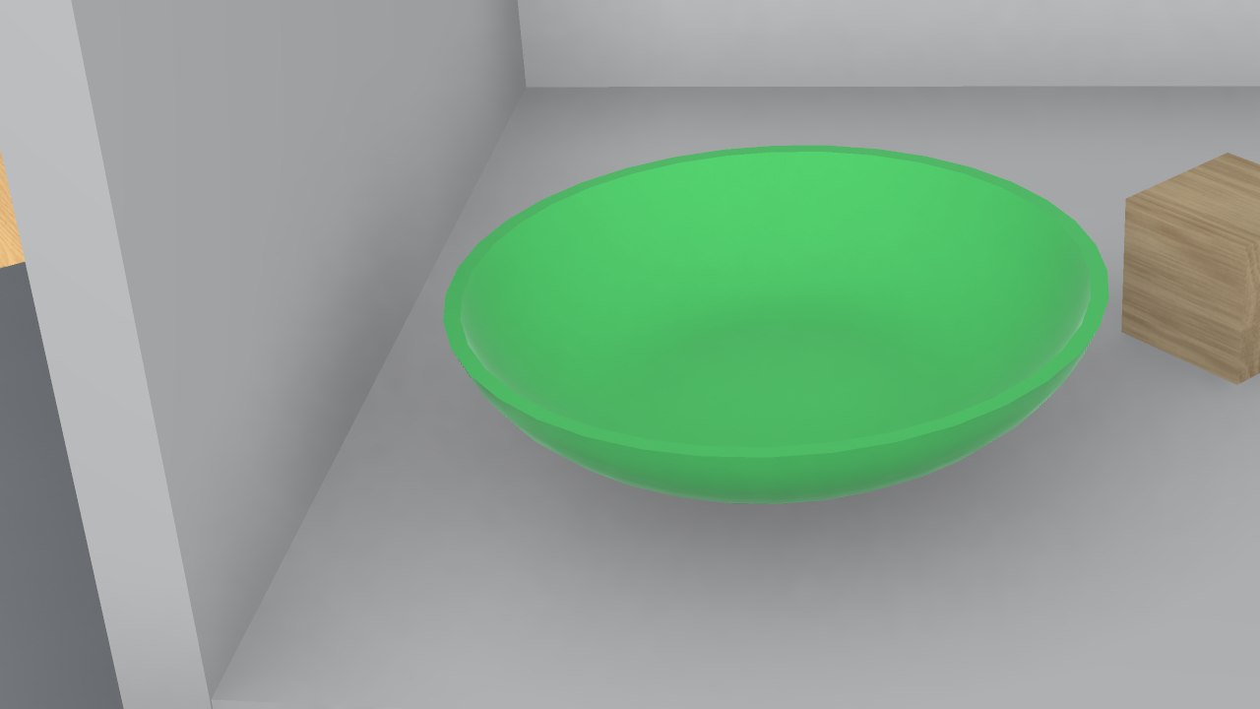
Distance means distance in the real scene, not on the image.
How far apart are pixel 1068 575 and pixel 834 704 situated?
4.9 centimetres

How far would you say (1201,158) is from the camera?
505 mm

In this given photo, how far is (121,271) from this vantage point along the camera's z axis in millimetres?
327

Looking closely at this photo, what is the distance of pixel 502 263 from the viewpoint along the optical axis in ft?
1.43

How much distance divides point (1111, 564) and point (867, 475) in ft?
0.14

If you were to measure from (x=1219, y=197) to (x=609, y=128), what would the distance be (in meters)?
0.16

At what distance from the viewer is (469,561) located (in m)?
0.39

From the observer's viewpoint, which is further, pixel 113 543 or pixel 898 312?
pixel 898 312

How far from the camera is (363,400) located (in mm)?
440

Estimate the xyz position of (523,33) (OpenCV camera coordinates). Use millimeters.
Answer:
(-25, -75, 559)

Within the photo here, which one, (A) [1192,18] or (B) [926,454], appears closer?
(B) [926,454]

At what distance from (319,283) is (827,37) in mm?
178

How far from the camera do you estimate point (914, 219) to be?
452mm

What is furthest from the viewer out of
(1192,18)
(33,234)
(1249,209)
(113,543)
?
(1192,18)

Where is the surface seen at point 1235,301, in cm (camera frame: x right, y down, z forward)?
(10.6, -0.9, 41.6)

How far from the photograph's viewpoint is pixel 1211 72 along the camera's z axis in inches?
21.09

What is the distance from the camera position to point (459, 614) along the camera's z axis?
0.38 meters

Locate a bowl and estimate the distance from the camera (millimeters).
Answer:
(777, 319), 448 millimeters
